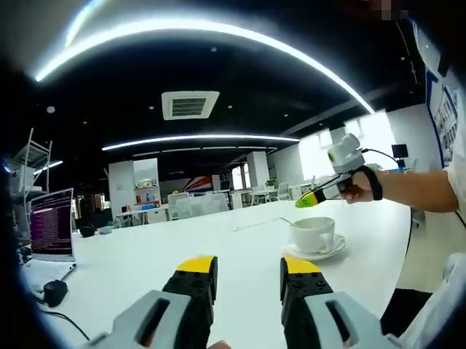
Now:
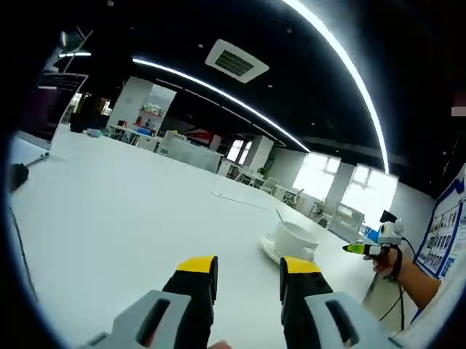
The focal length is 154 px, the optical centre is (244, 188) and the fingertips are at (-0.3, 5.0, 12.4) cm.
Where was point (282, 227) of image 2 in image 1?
[294, 228]
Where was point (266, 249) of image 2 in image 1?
[292, 254]
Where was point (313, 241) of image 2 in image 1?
[327, 225]
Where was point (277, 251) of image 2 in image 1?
[300, 250]
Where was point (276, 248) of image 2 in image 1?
[300, 247]
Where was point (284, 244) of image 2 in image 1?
[303, 241]
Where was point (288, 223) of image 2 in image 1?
[299, 221]
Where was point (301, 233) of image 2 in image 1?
[314, 223]
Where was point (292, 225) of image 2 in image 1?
[303, 221]
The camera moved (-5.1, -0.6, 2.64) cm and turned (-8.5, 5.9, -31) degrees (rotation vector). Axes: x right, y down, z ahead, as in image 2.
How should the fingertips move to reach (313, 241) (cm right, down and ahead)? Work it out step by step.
In image 1: (327, 225)
Lens distortion: significant, but it mostly cancels in the depth
Corrected for the turn = (327, 225) rotated by (8.5, -5.9, 31) degrees = (283, 232)
Shift in x = 283 - 313 = -30 px
Pixels from centre = 283 - 244 = 39 px
Depth = (focal length · move right - pixels from centre · move ahead) / shift = (154 · (-5.1) - 39 · 2.64) / (-30) = (-785.4 - 102.96) / (-30) = -888.36 / (-30) = 29.6 cm
Right of the camera ≈ 14.9 cm
Down from the camera ≈ 11.6 cm
From the fingertips = (right, down, depth) - fingertips = (14.9, 11.6, 29.6) - (-0.3, 5.0, 12.4) = (15.2, 6.6, 17.2) cm
Would closing now pinch that exact spot? no
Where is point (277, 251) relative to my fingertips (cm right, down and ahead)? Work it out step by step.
In image 1: (300, 250)
Lens distortion: small
Corrected for the turn = (300, 250) rotated by (8.5, -5.9, 31) degrees = (250, 239)
Shift in x = 250 - 277 = -27 px
Pixels from centre = 250 - 244 = 6 px
Depth = (focal length · move right - pixels from centre · move ahead) / shift = (154 · (-5.1) - 6 · 2.64) / (-27) = (-785.4 - 15.84) / (-27) = -801.24 / (-27) = 29.7 cm
Right of the camera ≈ 6.7 cm
Down from the camera ≈ 13.1 cm
From the fingertips = (right, down, depth) - fingertips = (6.7, 13.1, 29.7) - (-0.3, 5.0, 12.4) = (7.0, 8.1, 17.3) cm
Would closing now pinch that exact spot? no
